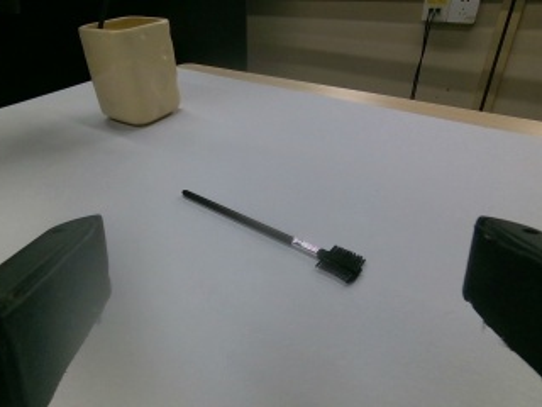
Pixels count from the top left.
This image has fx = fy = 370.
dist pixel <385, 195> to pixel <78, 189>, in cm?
26.9
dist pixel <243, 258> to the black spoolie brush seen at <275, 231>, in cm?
3.3
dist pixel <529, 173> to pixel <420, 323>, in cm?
20.3
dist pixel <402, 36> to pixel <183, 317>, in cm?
146.9
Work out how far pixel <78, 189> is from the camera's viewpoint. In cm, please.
32.7
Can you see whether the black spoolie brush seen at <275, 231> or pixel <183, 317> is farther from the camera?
black spoolie brush seen at <275, 231>
